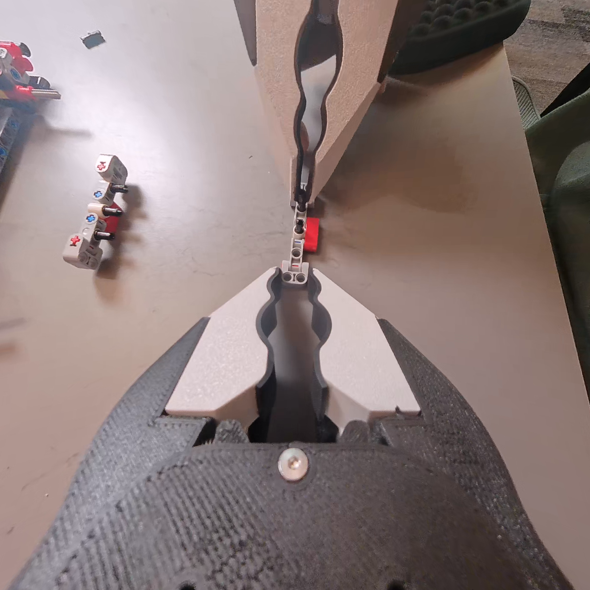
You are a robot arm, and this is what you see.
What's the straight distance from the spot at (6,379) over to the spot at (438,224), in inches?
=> 10.7 inches
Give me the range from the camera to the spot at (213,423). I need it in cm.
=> 6.2 centimeters
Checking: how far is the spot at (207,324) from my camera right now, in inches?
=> 3.6 inches
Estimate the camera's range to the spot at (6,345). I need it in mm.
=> 135 millimeters
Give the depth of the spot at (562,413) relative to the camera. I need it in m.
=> 0.140 meters
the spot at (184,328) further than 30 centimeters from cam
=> no
